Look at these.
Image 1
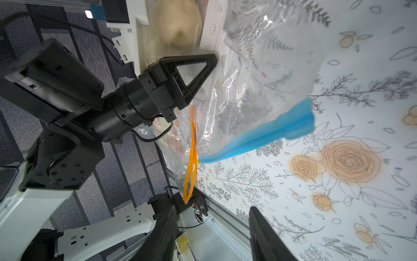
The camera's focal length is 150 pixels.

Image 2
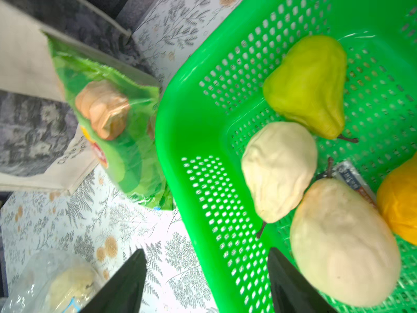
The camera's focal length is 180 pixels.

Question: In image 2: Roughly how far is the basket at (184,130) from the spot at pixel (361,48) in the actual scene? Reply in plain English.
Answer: The distance is about 0.200 meters.

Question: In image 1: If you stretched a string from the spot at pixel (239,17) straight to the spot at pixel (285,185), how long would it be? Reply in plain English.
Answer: ~0.205 meters

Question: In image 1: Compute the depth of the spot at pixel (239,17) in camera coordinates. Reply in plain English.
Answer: That's 0.177 meters.

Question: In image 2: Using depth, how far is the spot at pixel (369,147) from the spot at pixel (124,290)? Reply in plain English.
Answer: ~0.232 meters

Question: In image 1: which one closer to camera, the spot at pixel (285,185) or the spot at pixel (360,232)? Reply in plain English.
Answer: The spot at pixel (360,232) is nearer.

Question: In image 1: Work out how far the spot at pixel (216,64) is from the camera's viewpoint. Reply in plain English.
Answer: It's roughly 0.226 meters from the lens.

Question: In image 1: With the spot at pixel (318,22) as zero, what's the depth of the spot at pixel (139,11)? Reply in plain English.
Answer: by 0.042 meters

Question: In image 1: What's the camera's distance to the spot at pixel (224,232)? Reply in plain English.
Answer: The spot at pixel (224,232) sits about 0.390 meters away.

